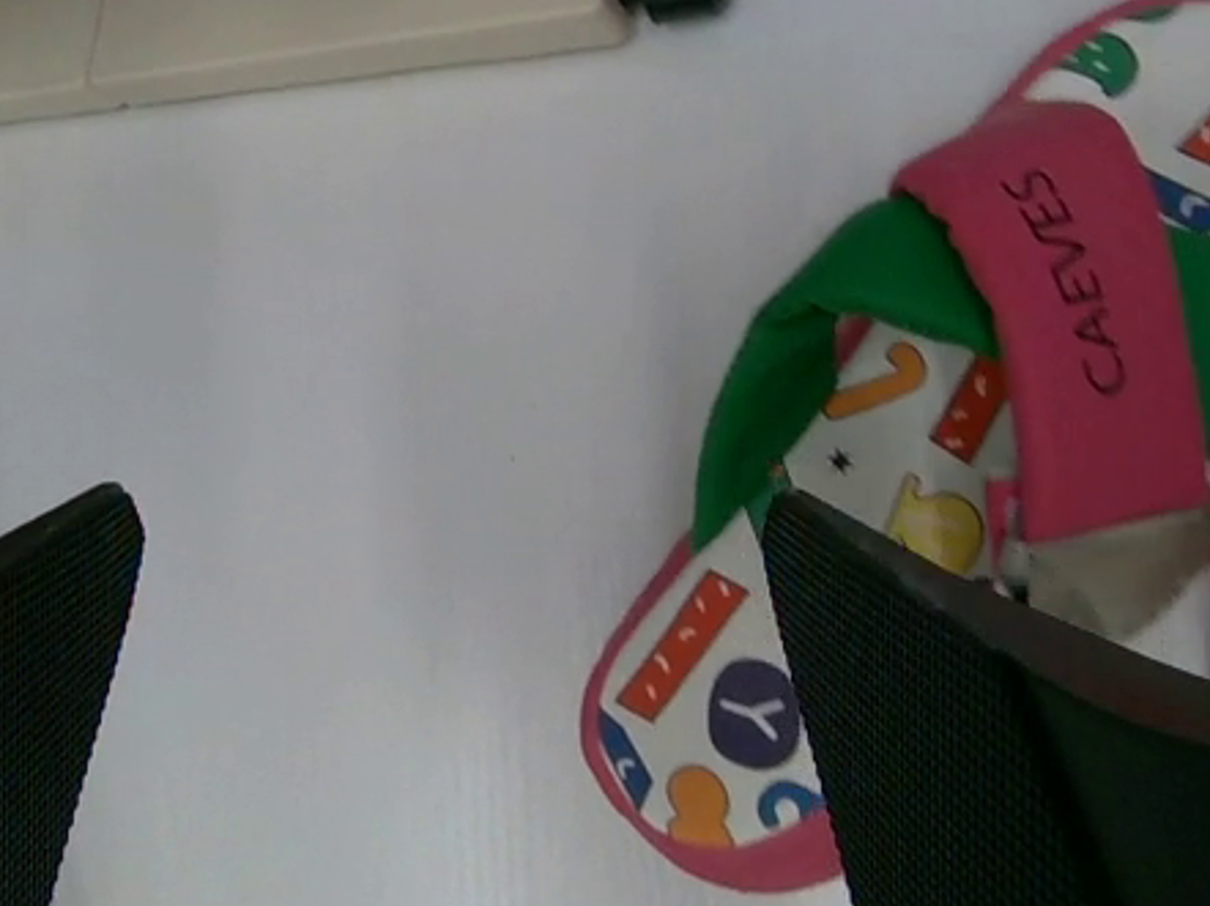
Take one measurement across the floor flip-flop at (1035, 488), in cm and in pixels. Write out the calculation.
Actual size ≈ 10.0 cm
Edges: (827, 241), (1148, 622)
Size in pixels = √((1148 − 827)² + (622 − 241)²) = 498 px
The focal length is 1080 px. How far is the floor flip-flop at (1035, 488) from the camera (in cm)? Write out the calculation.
Depth = focal length × actual size ÷ size in pixels = 1080 × 10.0 ÷ 498 = 21.7 cm
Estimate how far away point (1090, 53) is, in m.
0.256
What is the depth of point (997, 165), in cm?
21.4
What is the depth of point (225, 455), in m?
0.407
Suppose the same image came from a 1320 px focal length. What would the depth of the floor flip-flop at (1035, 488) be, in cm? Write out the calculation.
Depth = focal length × actual size ÷ size in pixels = 1320 × 10.0 ÷ 498 = 26.5 cm
